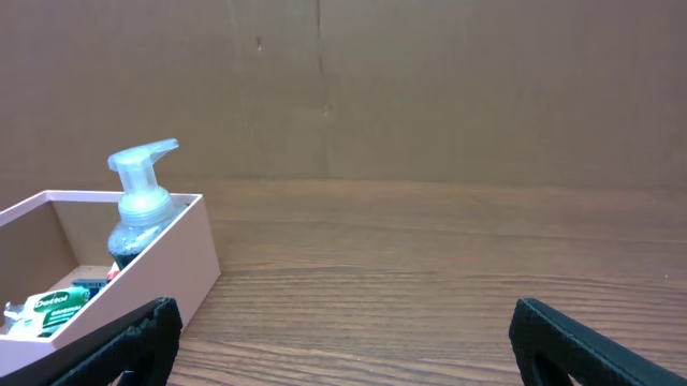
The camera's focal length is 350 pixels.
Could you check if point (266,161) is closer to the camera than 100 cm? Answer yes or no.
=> yes
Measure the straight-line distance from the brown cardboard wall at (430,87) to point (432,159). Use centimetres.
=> 12.3 cm
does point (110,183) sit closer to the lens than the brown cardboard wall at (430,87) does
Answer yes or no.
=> no
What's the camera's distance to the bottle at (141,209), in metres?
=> 0.294 m
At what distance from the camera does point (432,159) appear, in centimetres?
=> 60.9 cm
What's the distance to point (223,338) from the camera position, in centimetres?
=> 32.2 cm
